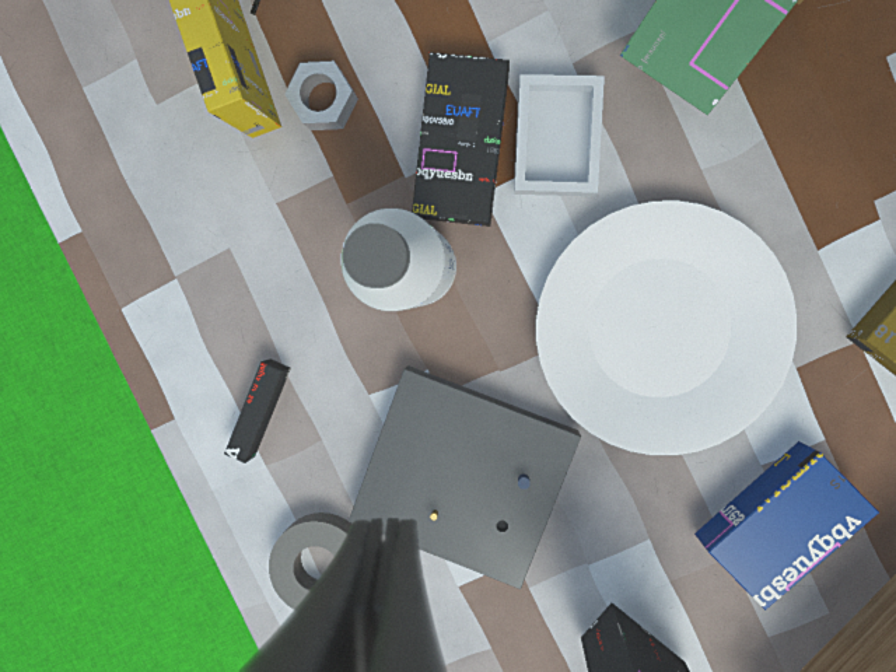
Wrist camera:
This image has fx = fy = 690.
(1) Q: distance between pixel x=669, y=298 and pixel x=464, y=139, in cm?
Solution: Approximately 17.0 cm.
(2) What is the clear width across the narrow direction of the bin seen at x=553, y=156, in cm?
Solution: Approximately 4.0 cm.
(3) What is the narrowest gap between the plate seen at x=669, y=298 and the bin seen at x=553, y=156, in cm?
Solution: Approximately 1.6 cm.
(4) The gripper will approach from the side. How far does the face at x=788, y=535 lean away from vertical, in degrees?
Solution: Approximately 90 degrees.
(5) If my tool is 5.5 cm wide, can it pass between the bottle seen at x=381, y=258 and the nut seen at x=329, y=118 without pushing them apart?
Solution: Yep.
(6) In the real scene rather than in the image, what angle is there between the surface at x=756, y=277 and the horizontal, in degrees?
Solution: Approximately 23 degrees.
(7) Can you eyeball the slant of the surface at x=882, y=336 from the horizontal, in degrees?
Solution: Approximately 1 degree.
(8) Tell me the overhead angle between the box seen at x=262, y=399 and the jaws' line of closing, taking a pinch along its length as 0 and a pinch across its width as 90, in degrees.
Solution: Approximately 66 degrees.
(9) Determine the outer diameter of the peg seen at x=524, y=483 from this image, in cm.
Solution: Approximately 0.8 cm.
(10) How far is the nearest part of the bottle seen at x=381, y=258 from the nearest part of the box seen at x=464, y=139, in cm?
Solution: Approximately 0.5 cm.
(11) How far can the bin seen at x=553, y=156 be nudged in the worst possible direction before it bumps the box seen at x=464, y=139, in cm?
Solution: Approximately 0.8 cm.
